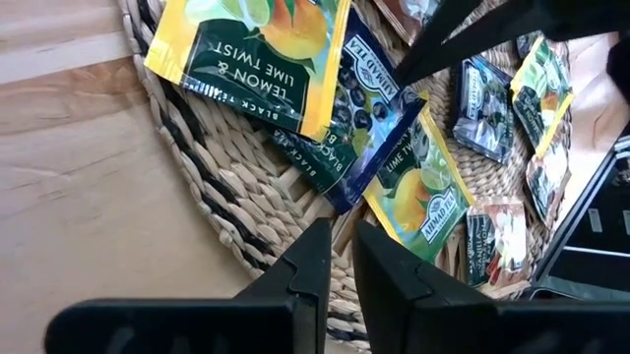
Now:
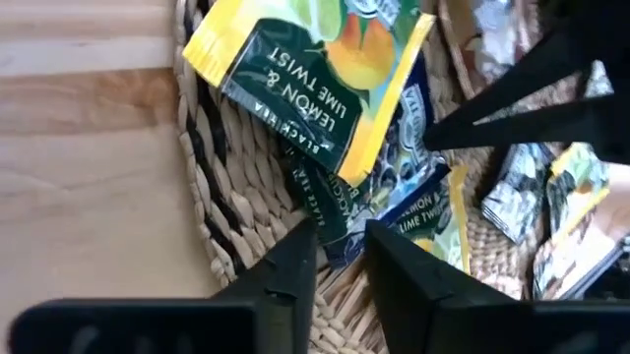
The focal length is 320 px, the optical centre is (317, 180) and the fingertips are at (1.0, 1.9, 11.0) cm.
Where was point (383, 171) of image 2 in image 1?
[354, 114]
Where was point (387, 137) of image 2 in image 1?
[343, 85]
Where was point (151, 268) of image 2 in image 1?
[161, 243]
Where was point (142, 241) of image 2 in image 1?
[145, 215]
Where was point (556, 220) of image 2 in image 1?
[534, 135]
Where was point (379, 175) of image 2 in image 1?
[351, 118]
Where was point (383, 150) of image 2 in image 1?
[346, 97]
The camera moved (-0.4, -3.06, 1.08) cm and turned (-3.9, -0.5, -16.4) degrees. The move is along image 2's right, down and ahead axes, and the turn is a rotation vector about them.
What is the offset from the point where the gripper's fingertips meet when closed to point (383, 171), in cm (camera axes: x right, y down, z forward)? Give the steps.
Match in image 1: (354, 114)
Lens distortion: small
With the camera's turn undone = (354, 114) rotated by (3.9, 0.5, 16.4) degrees = (378, 105)
Disparity in y = 105 - 171 = -66 px
Pixels from centre = 105 - 180 = -75 px
Depth = (focal length * move down - pixels from centre * move ahead) / disparity = (320 * (-3.06) - (-75) * 1.08) / (-66) = (-979.2 - (-81)) / (-66) = -898.2 / (-66) = 13.6 cm
Right of the camera = (x - centre x) * depth / focal length = (383 - 317) * 13.6 / 320 = 2.8 cm
Down from the camera = (y - centre y) * depth / focal length = (171 - 180) * 13.6 / 320 = -0.4 cm
From the fingertips = (right, down, depth) - fingertips = (2.8, -0.4, 13.6) - (1.0, 1.9, 11.0) = (1.8, -2.3, 2.6) cm
Between the fingers? no
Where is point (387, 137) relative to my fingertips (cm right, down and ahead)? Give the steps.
Match in image 1: (343, 85)
Lens distortion: small
With the camera's turn undone = (343, 85) rotated by (3.9, 0.5, 16.4) degrees = (376, 73)
Disparity in y = 73 - 137 = -64 px
Pixels from centre = 73 - 180 = -107 px
Depth = (focal length * move down - pixels from centre * move ahead) / disparity = (320 * (-3.06) - (-107) * 1.08) / (-64) = (-979.2 - (-115.56)) / (-64) = -863.64 / (-64) = 13.5 cm
Right of the camera = (x - centre x) * depth / focal length = (387 - 317) * 13.5 / 320 = 3.0 cm
Down from the camera = (y - centre y) * depth / focal length = (137 - 180) * 13.5 / 320 = -1.8 cm
From the fingertips = (right, down, depth) - fingertips = (3.0, -1.8, 13.5) - (1.0, 1.9, 11.0) = (2.0, -3.7, 2.5) cm
Between the fingers? no
